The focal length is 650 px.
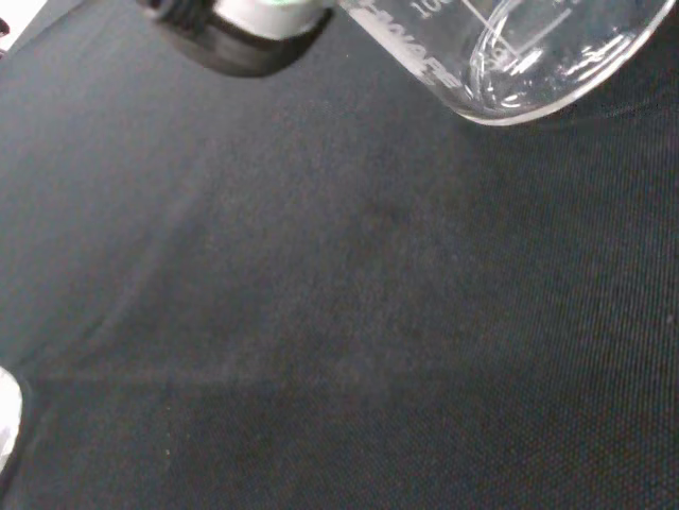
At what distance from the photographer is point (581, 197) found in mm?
131

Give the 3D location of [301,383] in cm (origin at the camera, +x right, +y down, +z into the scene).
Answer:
(-0.9, 2.8, 14.5)

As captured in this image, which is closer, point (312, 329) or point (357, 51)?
point (312, 329)

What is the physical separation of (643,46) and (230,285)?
11.9 cm

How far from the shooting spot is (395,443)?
122mm

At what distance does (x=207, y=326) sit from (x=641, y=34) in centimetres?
12.6

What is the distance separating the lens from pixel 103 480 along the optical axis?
0.541ft

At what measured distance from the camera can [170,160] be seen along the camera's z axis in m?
0.26

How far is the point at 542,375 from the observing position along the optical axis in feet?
0.37

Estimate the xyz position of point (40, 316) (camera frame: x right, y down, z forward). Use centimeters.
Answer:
(-11.2, 2.2, 24.2)

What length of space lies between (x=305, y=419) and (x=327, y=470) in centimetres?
1.4

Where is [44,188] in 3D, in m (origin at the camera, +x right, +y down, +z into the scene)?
(-0.149, -0.034, 0.327)

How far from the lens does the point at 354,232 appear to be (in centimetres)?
16.5

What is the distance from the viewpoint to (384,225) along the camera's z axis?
0.527 ft

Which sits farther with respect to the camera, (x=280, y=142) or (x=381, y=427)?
(x=280, y=142)

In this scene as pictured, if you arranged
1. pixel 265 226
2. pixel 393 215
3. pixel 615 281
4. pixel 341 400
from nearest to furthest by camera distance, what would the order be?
pixel 615 281, pixel 341 400, pixel 393 215, pixel 265 226

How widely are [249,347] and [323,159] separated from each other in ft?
0.21

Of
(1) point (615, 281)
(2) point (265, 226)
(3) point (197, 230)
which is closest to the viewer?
(1) point (615, 281)

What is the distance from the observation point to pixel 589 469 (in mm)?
100

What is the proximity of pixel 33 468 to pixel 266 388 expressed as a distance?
0.278ft

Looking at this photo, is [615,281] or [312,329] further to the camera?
[312,329]

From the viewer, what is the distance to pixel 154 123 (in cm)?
29.2

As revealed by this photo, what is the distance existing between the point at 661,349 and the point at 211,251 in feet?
0.44
